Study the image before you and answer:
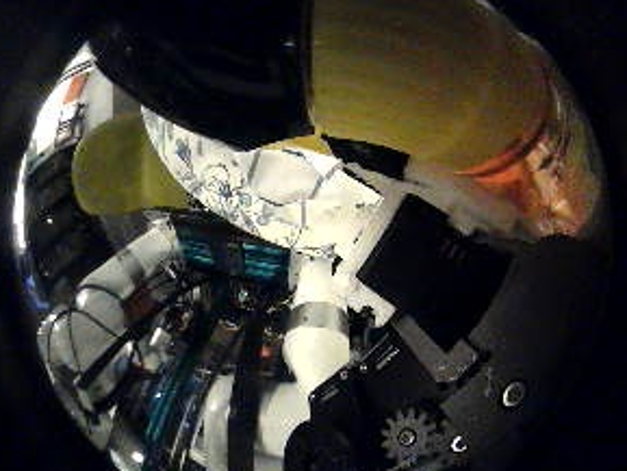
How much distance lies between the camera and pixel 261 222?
0.258 m

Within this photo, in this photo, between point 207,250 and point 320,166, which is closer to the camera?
point 320,166

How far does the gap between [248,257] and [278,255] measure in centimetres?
7.9

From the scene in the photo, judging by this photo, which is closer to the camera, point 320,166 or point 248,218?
point 320,166

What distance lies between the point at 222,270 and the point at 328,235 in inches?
12.99

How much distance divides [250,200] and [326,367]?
248 millimetres

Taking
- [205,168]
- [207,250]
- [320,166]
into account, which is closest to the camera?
[320,166]

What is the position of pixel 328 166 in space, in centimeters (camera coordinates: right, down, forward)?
(1.1, -5.2, 11.8)

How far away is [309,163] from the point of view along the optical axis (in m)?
0.124

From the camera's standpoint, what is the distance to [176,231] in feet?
1.189

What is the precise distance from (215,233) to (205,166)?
18.4 cm

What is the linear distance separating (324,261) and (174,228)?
0.409 m

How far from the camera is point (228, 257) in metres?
0.385

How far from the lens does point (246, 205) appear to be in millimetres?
246

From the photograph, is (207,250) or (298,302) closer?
(298,302)

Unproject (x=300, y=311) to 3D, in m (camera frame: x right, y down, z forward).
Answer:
(-0.020, 0.116, 0.237)

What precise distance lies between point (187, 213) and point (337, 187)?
0.403m

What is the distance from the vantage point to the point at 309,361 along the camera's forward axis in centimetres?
16.2

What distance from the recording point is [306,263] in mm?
335

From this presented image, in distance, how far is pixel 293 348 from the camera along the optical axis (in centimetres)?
18.3

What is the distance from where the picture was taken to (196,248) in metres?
0.382

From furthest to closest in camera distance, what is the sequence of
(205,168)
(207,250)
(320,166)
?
(207,250)
(205,168)
(320,166)

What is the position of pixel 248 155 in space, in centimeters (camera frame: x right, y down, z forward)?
(-5.3, -6.6, 12.1)
